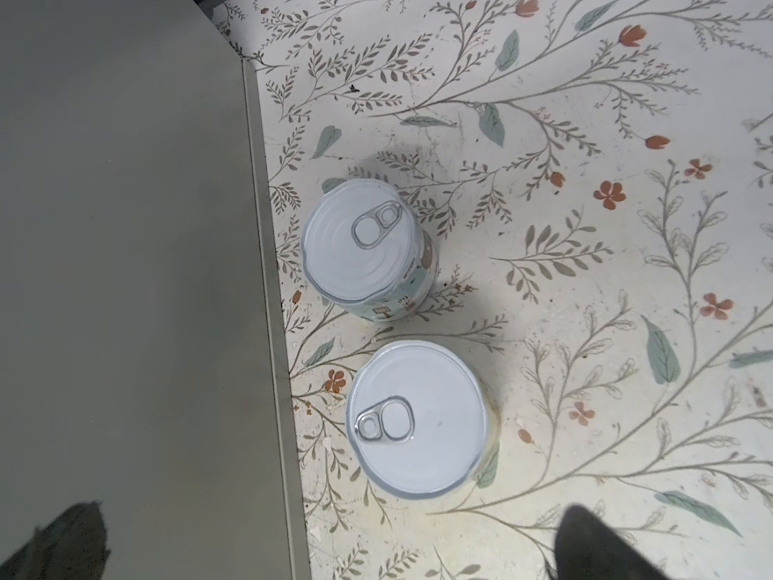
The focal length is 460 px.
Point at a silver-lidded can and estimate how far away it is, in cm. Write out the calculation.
Position in the image: (368, 251)
Endpoints: (323, 197), (410, 312)
Size in the image = sqrt((410 - 323)^2 + (312 - 197)^2) = 144 px
Physical size: about 9.0 cm
Depth = focal length * physical size / size in the image = 460 * 9.0 / 144 = 28.8 cm
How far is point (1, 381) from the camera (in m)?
0.162
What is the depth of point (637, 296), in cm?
26.4
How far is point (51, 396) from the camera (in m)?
0.178
